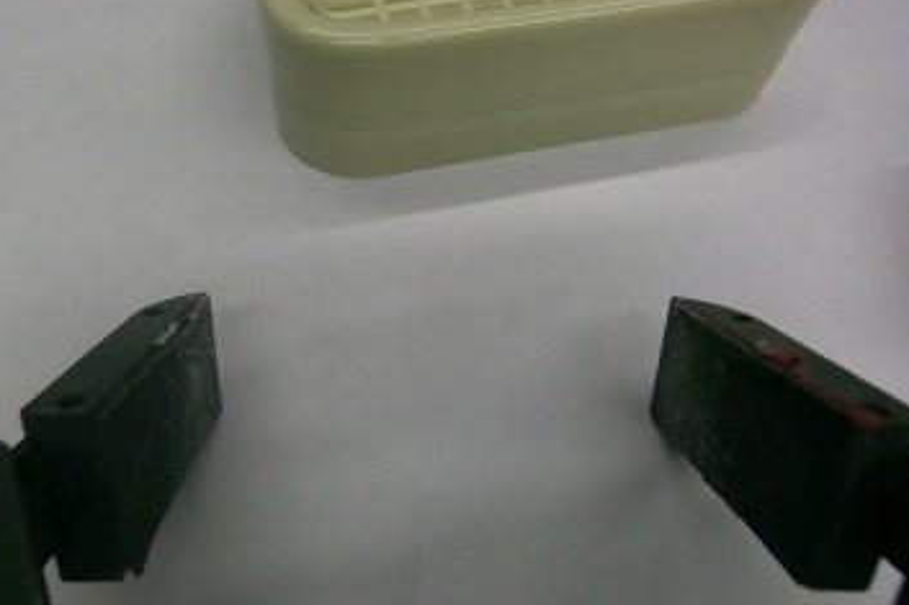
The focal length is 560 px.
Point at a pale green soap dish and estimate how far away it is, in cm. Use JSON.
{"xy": [431, 75], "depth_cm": 10.7}
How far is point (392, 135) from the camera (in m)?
0.12
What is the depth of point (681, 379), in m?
0.08
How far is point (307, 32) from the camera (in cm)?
10.1
